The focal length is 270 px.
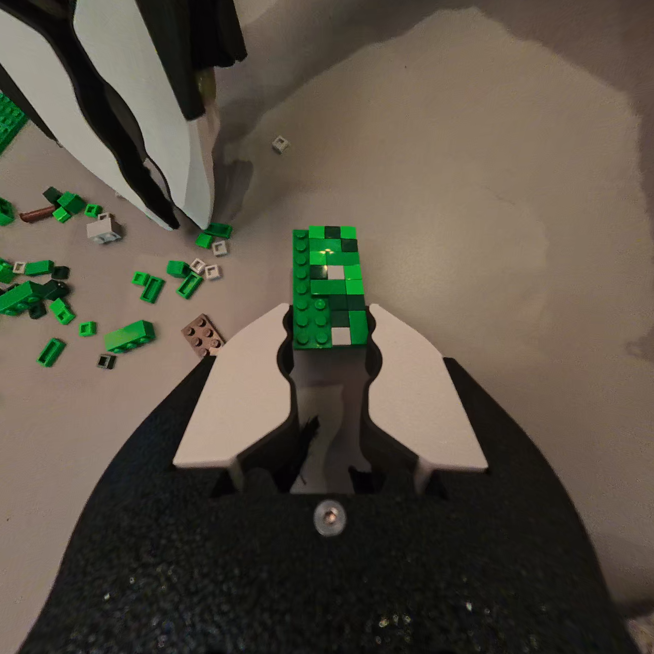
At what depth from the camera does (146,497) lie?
2.20 inches

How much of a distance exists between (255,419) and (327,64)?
0.798 ft

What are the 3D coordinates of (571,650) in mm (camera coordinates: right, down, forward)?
(33, 43, 37)

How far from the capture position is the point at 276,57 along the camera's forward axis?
0.653ft

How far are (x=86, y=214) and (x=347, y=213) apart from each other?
17.3 cm

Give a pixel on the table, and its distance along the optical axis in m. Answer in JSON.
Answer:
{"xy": [478, 212], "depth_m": 0.161}

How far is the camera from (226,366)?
89mm

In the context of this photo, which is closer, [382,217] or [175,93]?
[175,93]

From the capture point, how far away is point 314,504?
5.1 centimetres

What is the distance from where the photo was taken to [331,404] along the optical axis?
0.480 ft

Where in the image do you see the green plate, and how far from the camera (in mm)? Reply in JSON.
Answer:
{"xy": [327, 283], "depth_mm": 126}

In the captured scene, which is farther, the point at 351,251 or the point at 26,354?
the point at 26,354

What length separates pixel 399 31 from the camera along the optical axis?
19.4 centimetres

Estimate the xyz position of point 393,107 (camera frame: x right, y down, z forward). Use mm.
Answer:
(44, -145, 181)

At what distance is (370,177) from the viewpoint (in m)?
0.17

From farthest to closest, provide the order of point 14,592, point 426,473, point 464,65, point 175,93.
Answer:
1. point 464,65
2. point 14,592
3. point 175,93
4. point 426,473

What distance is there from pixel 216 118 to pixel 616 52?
9.92 inches

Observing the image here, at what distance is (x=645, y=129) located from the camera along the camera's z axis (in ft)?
0.53

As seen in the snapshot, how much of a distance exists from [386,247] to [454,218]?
0.143ft
